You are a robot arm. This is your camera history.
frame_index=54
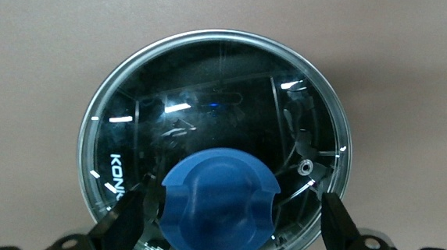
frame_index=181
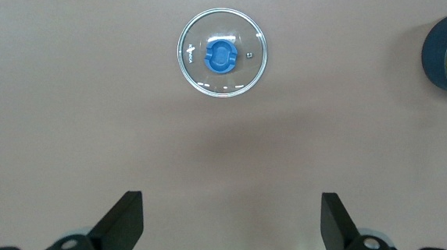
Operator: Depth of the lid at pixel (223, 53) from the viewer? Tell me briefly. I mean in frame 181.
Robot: The depth is 20.8 inches.
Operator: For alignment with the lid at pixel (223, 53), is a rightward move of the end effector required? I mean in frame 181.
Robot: No.
